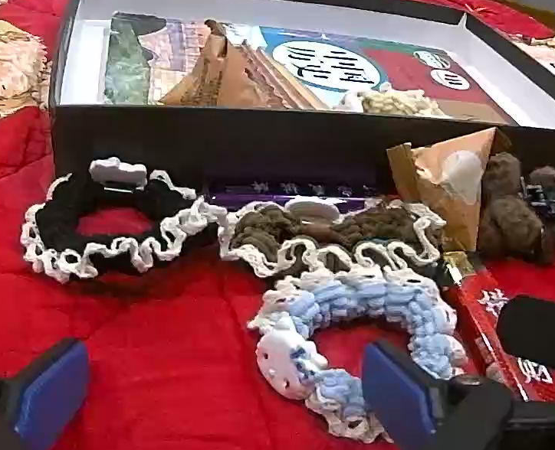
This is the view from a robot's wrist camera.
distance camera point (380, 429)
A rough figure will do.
~16 centimetres

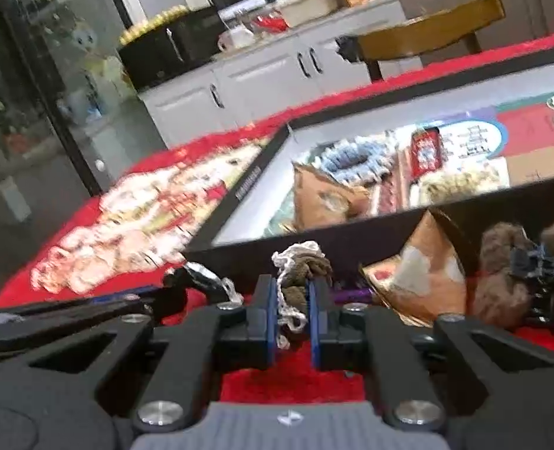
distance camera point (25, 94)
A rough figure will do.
~165 centimetres

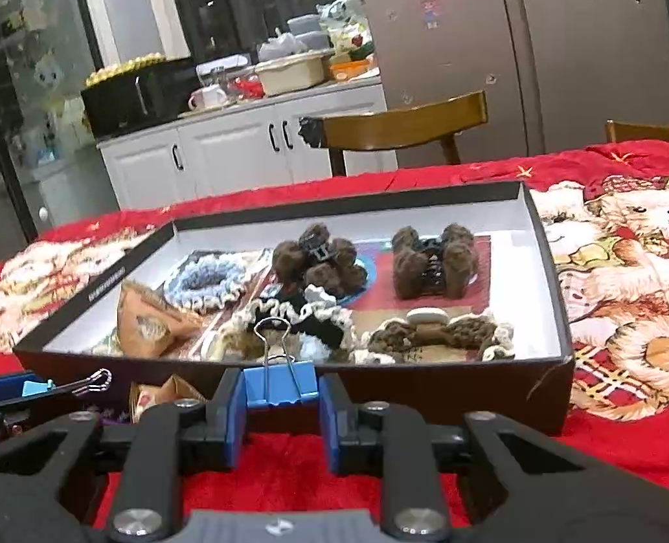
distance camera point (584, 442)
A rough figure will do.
~17 centimetres

